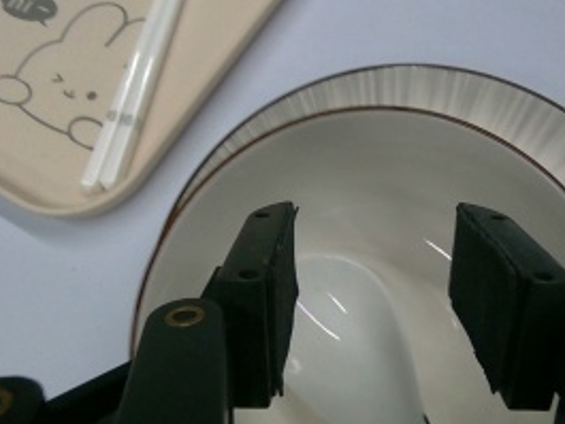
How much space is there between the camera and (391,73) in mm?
178

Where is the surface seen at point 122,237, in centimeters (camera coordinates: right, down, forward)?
(-6.6, 1.1, 20.0)

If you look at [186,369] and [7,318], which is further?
[7,318]

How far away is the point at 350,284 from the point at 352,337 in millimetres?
21

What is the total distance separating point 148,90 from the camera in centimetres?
21.9

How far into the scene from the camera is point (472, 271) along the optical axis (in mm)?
92

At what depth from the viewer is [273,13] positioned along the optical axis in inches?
9.17

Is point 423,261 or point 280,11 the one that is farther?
point 280,11

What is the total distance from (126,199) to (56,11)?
0.368 ft

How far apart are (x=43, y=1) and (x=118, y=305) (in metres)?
0.163

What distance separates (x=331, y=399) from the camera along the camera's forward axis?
0.165 meters

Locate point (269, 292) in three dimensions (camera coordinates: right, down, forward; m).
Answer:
(-0.002, 0.014, 0.080)

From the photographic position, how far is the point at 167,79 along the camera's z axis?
0.222m

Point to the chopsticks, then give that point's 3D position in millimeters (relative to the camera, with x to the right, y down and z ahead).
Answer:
(133, 86), at (-67, -57, 220)

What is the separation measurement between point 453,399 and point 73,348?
5.74 inches

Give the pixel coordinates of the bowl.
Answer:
(363,148)

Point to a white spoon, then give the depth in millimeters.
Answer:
(363, 341), 171 millimeters

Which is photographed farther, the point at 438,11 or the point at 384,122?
the point at 438,11

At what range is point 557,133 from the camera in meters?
0.166

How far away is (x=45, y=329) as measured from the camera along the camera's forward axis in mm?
190
